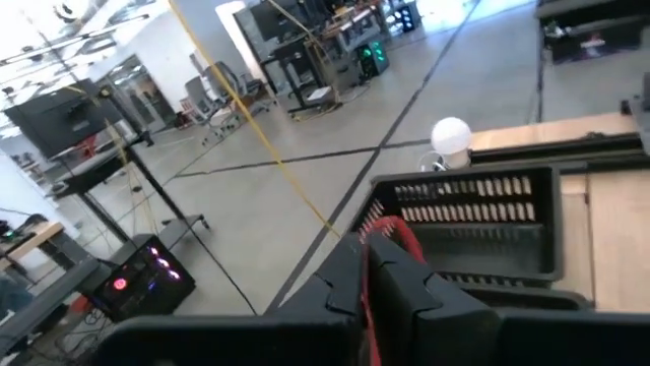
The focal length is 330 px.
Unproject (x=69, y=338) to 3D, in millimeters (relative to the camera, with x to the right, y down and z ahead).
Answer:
(-1675, 983, 2110)

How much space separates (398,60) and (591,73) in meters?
2.958

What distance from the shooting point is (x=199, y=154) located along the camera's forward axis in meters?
5.317

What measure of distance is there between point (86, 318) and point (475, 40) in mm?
4877

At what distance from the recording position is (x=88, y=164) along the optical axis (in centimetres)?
240.2

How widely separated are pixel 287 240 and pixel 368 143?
124.9 centimetres

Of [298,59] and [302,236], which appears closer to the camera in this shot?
[302,236]

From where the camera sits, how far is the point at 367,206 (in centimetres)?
31.1

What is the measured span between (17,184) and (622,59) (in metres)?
5.219

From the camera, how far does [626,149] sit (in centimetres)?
48.5

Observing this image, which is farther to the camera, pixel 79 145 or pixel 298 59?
pixel 298 59

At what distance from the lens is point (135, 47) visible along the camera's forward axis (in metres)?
5.107

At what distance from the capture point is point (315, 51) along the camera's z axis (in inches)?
177.98

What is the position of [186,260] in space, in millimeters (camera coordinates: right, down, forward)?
(-1134, 596, 2629)

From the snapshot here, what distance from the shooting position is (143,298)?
2001 millimetres

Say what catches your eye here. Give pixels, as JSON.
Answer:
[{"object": "red band", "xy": [403, 234]}]

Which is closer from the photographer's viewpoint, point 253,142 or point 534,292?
point 534,292

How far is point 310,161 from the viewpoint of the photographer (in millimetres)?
3245
